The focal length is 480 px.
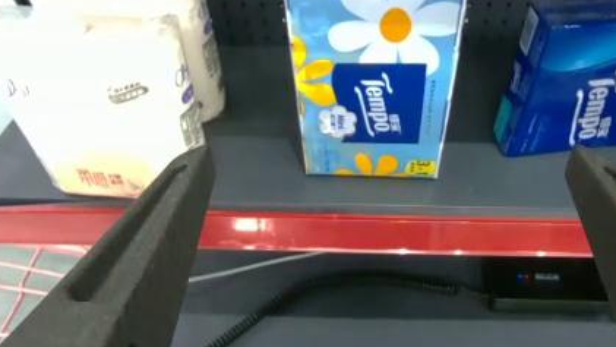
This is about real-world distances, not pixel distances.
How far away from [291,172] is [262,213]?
0.055m

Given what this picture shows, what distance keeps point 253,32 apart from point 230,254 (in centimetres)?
41.4

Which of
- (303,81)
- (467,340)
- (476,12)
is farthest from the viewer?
(467,340)

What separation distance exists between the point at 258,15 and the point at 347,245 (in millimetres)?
334

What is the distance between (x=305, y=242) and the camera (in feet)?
1.545

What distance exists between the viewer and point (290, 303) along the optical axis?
2.686ft

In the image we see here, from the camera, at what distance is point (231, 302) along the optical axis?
0.829 meters

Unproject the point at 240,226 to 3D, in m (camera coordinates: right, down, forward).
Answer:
(-0.064, 0.052, 0.476)

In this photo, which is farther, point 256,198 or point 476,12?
point 476,12

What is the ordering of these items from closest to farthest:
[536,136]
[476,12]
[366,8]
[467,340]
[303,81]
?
[366,8], [303,81], [536,136], [476,12], [467,340]

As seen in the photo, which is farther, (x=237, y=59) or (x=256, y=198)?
(x=237, y=59)

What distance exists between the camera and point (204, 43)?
0.507 m

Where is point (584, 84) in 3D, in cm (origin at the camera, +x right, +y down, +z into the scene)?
(25.3, -8.1, 42.2)

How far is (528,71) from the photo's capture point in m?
0.422

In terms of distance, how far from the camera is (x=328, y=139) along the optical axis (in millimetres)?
450

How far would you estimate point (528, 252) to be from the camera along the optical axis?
0.444 m

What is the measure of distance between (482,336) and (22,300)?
838 millimetres

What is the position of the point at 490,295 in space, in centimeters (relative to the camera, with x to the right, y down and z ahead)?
(30.2, 20.1, 77.2)

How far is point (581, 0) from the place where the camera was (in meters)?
0.409

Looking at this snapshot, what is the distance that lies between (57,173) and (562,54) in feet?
1.554

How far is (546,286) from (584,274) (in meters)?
0.077

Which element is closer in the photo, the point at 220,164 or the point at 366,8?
the point at 366,8

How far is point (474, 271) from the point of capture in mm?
822
